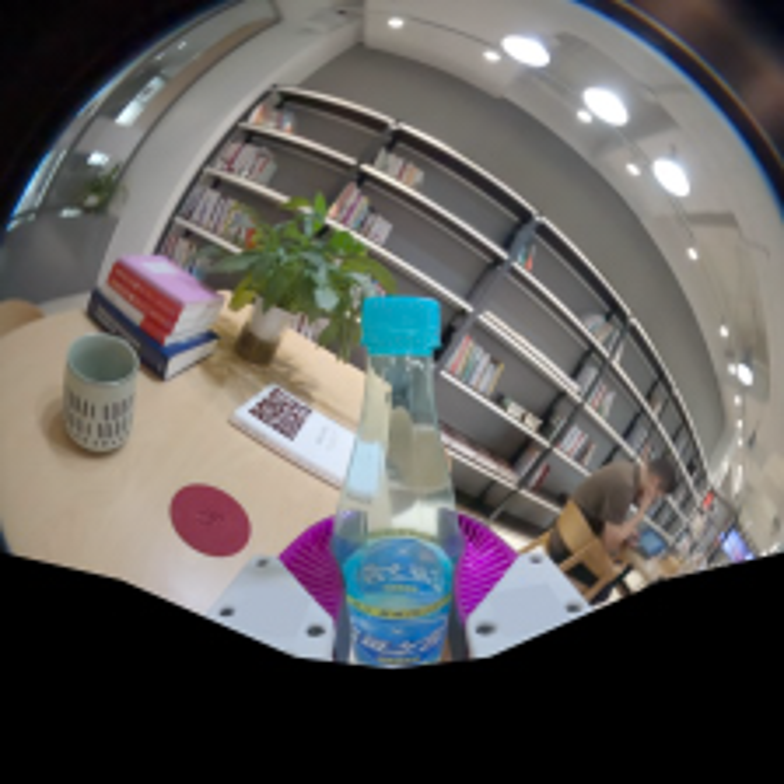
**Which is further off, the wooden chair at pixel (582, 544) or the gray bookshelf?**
gray bookshelf

